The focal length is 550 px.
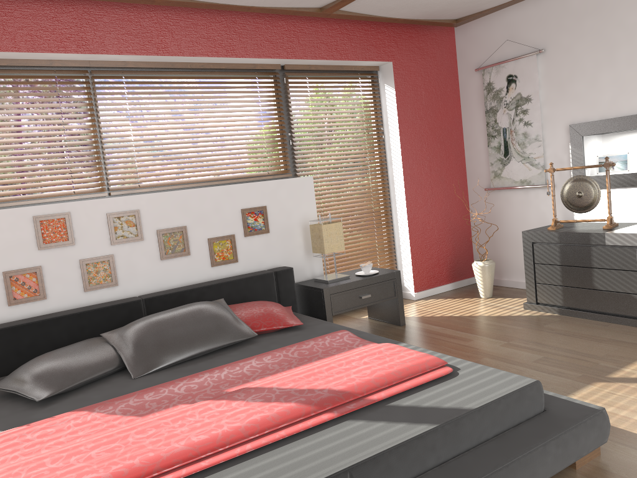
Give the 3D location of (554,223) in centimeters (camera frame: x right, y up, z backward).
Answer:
(176, 12, -411)

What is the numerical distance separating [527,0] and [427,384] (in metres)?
3.62

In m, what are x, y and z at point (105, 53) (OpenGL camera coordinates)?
(-1.35, 1.18, -3.49)

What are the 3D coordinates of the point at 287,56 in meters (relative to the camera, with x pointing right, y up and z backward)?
(-0.23, 1.39, -4.20)

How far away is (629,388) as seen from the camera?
266 cm

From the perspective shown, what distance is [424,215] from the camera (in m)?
5.01

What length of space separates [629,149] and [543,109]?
2.35ft

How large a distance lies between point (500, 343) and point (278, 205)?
1808mm

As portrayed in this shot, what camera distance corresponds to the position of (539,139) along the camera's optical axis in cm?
456

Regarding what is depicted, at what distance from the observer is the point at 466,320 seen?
4.13 metres

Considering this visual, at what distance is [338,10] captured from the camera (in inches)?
161

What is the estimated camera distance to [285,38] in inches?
165

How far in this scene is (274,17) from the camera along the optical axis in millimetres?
4133

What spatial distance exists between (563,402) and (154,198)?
8.65 ft

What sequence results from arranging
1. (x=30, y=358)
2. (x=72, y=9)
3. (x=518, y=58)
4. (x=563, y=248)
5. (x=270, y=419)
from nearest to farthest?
1. (x=270, y=419)
2. (x=30, y=358)
3. (x=72, y=9)
4. (x=563, y=248)
5. (x=518, y=58)

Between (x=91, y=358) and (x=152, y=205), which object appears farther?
(x=152, y=205)

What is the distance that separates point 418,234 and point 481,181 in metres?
0.81

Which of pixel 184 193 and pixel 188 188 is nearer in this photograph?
pixel 184 193

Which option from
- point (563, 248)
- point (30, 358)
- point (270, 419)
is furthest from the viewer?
point (563, 248)

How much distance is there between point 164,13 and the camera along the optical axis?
3.69 meters

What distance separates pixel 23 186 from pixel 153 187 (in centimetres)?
81

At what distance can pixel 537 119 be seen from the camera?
14.9 ft
